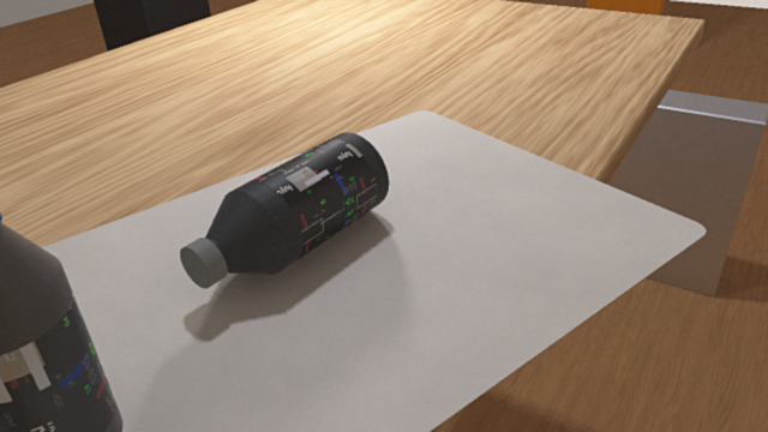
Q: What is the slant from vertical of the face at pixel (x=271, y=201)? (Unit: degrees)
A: 60
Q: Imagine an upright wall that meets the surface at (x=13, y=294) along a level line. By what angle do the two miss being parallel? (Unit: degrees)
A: 29
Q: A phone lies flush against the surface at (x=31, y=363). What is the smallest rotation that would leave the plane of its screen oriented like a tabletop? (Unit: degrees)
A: 90
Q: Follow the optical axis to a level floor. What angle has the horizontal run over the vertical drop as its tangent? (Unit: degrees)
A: 58
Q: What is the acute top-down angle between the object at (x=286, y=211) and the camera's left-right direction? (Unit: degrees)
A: 51
